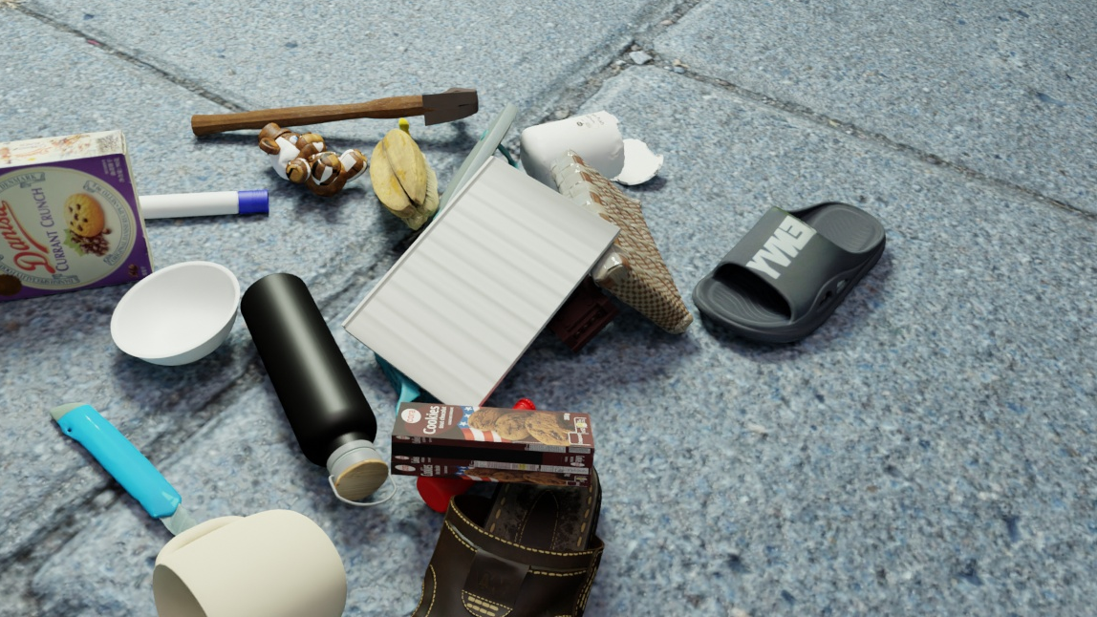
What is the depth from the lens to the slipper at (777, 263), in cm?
86.0
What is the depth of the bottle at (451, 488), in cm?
68.5
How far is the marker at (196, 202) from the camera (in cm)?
89.4
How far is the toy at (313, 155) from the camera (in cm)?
93.2
